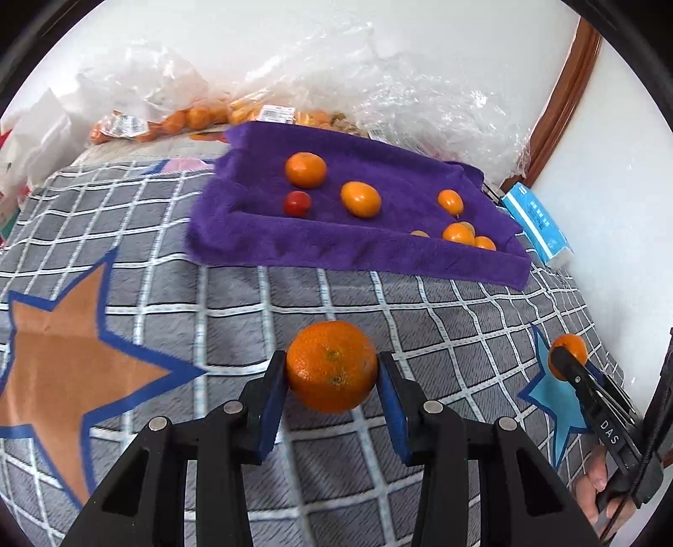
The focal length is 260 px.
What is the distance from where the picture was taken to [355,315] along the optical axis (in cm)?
17.1

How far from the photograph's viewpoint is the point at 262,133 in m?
0.246

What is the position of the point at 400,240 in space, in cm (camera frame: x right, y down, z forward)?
(4.9, -3.8, 18.0)

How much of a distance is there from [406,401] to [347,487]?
0.064 m

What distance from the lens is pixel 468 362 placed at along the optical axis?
0.171m

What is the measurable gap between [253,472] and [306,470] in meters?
0.025

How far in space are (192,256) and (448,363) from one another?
189 millimetres

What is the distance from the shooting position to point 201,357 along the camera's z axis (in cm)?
12.3

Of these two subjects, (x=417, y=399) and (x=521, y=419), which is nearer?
(x=417, y=399)

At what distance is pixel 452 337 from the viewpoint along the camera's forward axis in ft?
0.595

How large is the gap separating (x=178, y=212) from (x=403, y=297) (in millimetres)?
194

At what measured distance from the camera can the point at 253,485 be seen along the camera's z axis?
9.0cm

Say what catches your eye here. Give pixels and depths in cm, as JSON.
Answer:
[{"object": "orange mandarin", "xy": [331, 365], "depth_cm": 9.7}, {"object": "purple towel", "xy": [336, 248], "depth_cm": 17.2}]

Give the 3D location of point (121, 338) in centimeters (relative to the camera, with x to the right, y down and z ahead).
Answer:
(-12.3, 2.7, 11.2)

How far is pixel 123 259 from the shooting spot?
141 millimetres

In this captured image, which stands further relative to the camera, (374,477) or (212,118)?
(212,118)

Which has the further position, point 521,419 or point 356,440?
point 521,419

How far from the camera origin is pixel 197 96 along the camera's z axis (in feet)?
0.872
